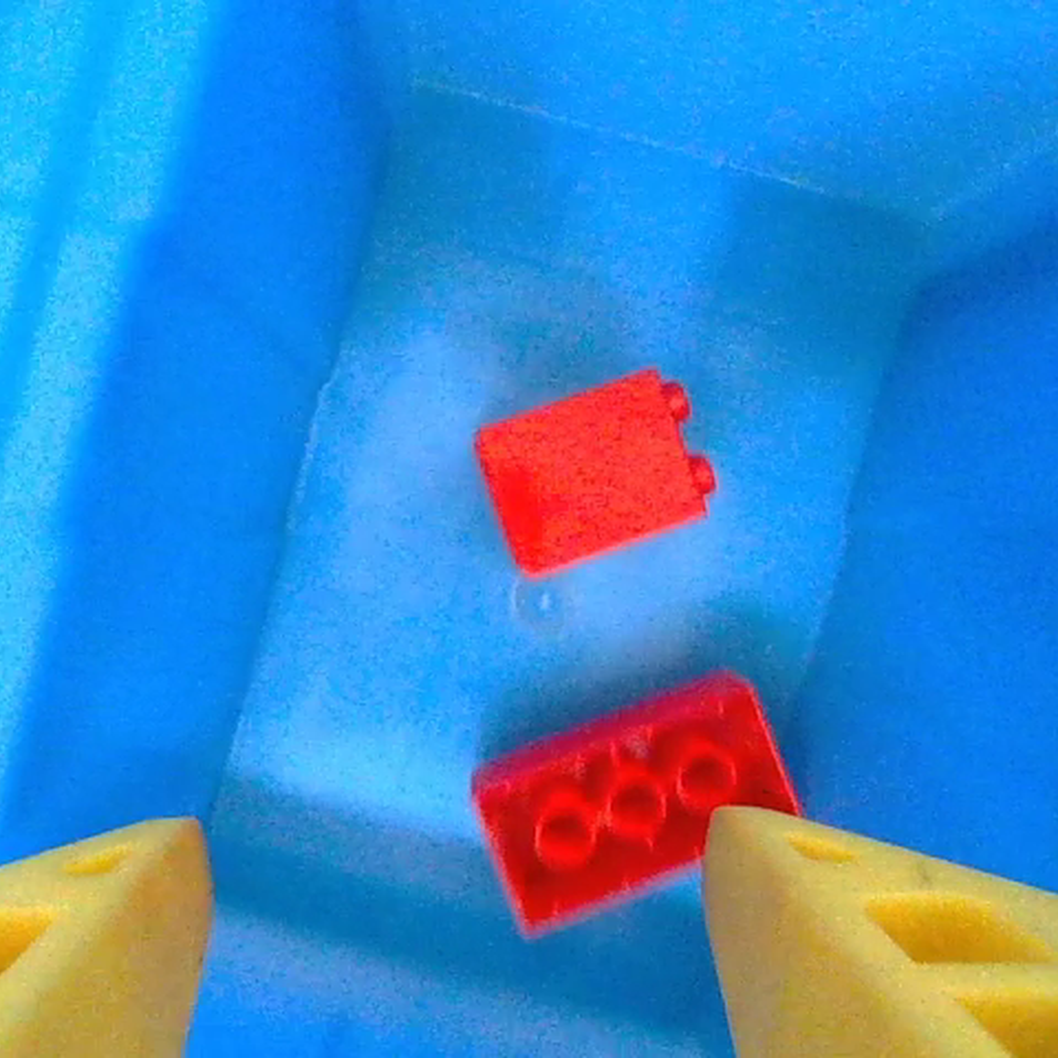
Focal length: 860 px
**Does dragging the blue bin near (144,303) leftward take it away from the middle of the image?**
yes

**In a horizontally flipped print of this photo, which half, right or left, should you tell a friend to check for the part of the blue bin near (144,303)?**
right

